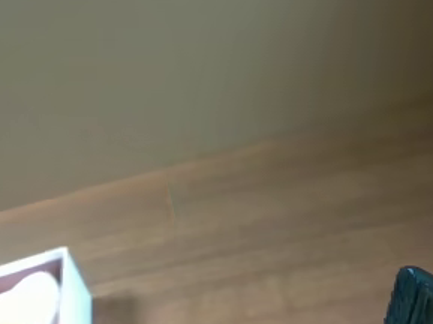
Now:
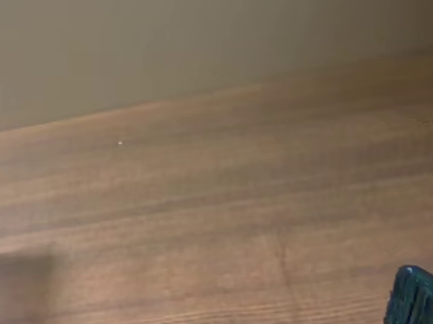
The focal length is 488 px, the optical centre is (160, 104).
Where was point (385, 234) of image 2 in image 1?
[352, 275]
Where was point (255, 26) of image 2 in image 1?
[260, 101]
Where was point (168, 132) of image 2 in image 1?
[201, 191]
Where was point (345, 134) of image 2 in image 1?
[330, 191]
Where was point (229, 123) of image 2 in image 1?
[246, 182]
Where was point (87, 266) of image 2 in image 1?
[158, 304]
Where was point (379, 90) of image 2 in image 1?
[357, 149]
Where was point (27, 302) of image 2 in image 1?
out of view
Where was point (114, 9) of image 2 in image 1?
[152, 99]
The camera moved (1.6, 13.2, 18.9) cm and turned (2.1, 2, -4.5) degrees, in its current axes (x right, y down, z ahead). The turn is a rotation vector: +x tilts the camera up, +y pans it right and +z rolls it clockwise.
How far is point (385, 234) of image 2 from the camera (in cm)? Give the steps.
In image 1: (352, 275)
Lens distortion: small
Without the rotation = (352, 275) rotated by (-2.1, -2, 4.5) degrees = (321, 307)
Disparity in y = 307 − 234 = 73 px
Pixels from centre = 307 − 104 = 203 px
Depth = (focal length × move down − pixels from centre × move ahead) ÷ disparity = (488 × 13.2 − 203 × 18.9) ÷ 73 = (6441.6 − 3836.7) ÷ 73 = 2604.9 ÷ 73 = 35.7 cm
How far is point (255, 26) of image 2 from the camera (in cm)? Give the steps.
In image 1: (260, 101)
Lens distortion: small
Without the rotation = (260, 101) rotated by (-2.1, -2, 4.5) degrees = (242, 126)
Disparity in y = 126 − 26 = 100 px
Pixels from centre = 126 − 104 = 22 px
Depth = (focal length × move down − pixels from centre × move ahead) ÷ disparity = (488 × 13.2 − 22 × 18.9) ÷ 100 = (6441.6 − 415.8) ÷ 100 = 6025.8 ÷ 100 = 60.3 cm
